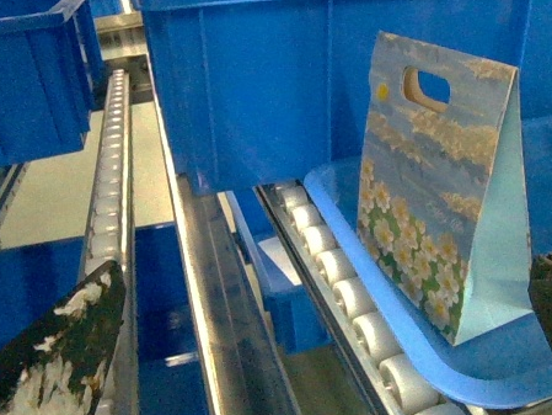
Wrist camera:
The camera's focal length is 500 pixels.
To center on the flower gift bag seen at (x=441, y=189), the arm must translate right.
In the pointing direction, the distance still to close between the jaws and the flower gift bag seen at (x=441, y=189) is 14.3 cm.
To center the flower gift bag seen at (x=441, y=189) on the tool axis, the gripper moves 7.4 cm to the right and 7.4 cm down.
